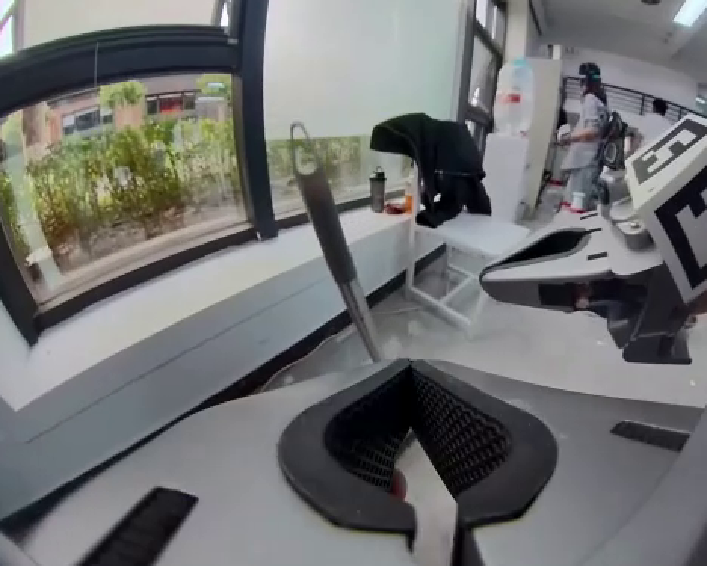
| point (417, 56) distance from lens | 92 cm |
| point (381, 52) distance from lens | 79 cm |
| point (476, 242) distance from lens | 71 cm |
